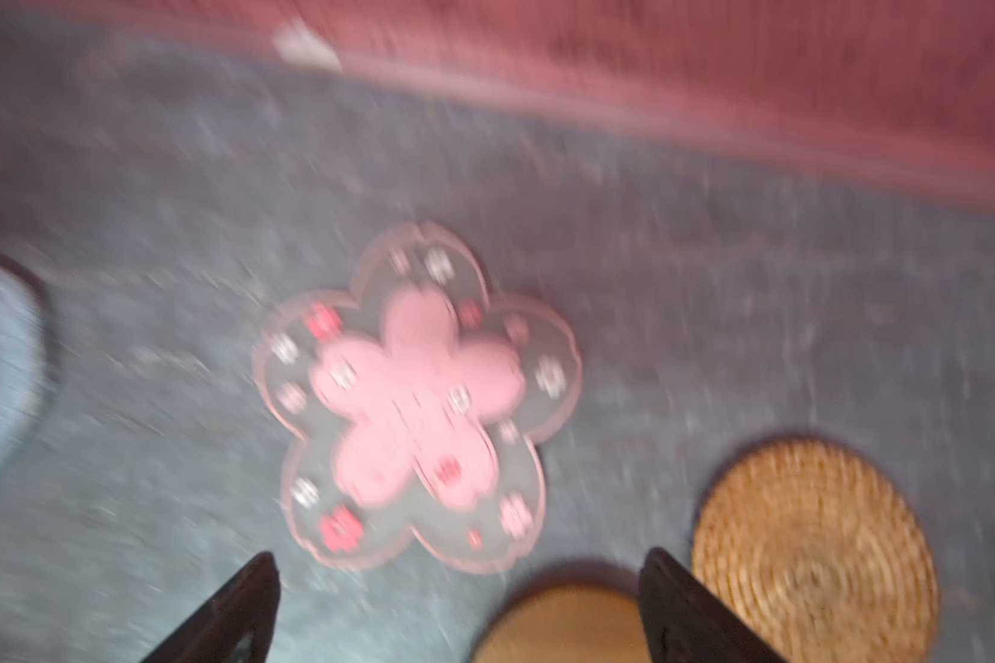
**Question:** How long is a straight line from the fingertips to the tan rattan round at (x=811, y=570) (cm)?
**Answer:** 18.6 centimetres away.

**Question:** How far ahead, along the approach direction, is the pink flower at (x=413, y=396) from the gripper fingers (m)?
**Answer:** 0.102 metres from the fingertips.

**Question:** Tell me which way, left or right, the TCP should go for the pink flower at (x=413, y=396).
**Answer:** It's left for the pink flower at (x=413, y=396).

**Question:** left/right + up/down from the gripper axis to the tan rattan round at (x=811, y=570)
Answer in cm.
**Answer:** Move 16.0 centimetres right and 7.5 centimetres down.

